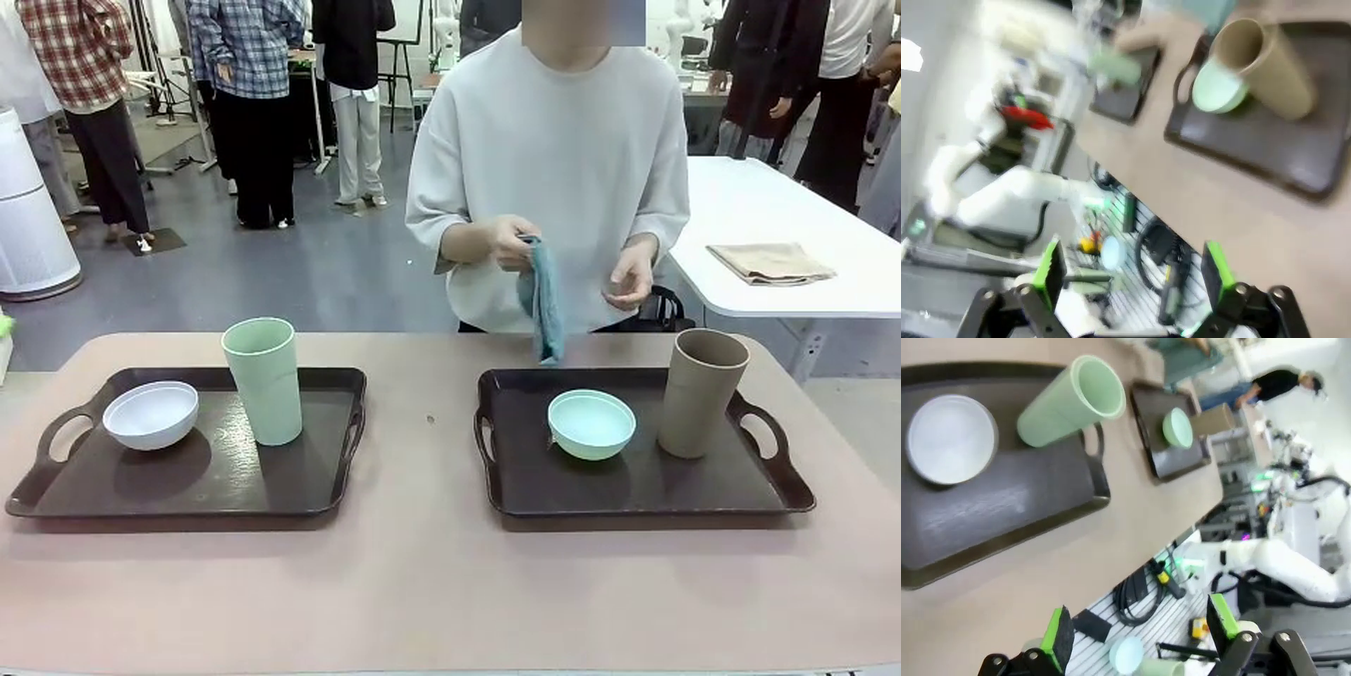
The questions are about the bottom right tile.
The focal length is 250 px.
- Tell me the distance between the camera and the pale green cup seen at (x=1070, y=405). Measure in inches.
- 11.7 in
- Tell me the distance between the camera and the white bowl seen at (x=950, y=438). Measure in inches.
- 10.9 in
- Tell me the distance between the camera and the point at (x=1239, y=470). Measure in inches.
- 89.5 in
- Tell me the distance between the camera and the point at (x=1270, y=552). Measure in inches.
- 31.1 in
